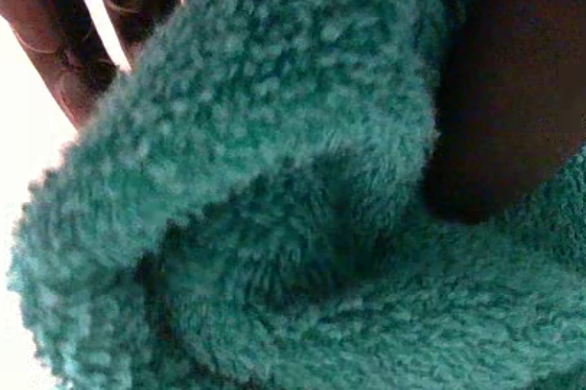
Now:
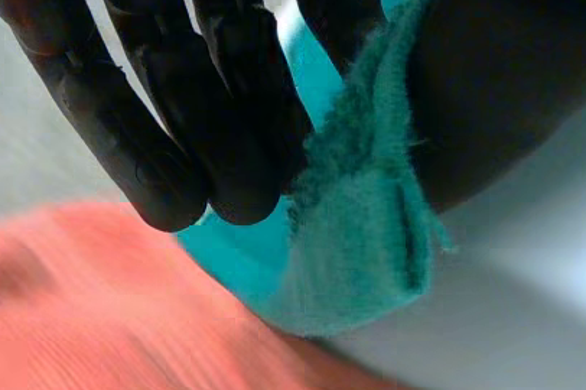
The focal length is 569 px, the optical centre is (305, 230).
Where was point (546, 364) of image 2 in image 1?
out of view
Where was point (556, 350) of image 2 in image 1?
out of view
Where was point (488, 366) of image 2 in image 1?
out of view
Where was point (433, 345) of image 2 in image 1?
out of view
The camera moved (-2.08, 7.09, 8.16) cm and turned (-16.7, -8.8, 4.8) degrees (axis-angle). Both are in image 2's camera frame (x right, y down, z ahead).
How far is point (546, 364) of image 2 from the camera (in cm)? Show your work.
Same point in image 1: out of view, so can't triangulate
Estimated depth: about 16.8 cm
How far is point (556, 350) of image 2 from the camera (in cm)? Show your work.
Same point in image 1: out of view, so can't triangulate
Estimated depth: about 16.9 cm
